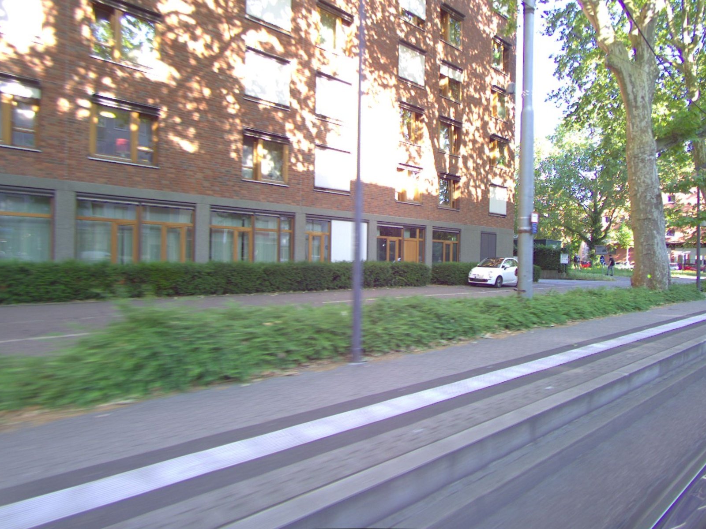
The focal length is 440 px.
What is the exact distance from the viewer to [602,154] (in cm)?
2546

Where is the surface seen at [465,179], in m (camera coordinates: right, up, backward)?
(6.67, 4.83, -25.59)

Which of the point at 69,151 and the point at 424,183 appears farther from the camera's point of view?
the point at 424,183

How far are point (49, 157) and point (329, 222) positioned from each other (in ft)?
33.8

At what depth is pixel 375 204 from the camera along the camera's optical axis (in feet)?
69.2

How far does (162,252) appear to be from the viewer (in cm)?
1522

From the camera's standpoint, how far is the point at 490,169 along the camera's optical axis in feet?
88.8

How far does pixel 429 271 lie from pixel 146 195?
12428mm

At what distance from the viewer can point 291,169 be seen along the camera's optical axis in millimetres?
18135

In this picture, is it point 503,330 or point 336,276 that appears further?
point 336,276

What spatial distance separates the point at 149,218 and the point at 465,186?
17.4m

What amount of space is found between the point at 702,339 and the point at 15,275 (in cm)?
1441

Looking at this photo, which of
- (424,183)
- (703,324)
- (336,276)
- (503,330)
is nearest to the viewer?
(503,330)

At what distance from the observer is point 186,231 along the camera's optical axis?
631 inches

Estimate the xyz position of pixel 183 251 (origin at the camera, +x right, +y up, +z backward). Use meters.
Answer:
(-5.97, 0.44, -15.65)

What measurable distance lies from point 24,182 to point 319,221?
1049 cm

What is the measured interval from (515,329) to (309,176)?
1304 centimetres

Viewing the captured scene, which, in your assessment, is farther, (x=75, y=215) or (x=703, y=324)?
(x=75, y=215)

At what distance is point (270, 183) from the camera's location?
17579mm

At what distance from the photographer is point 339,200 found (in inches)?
778

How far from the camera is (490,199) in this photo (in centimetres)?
2709

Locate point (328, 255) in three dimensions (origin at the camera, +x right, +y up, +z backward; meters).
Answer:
(-1.06, 0.41, -19.66)

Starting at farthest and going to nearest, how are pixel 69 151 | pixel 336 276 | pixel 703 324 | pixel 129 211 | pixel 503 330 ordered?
pixel 336 276 > pixel 129 211 > pixel 69 151 > pixel 703 324 > pixel 503 330
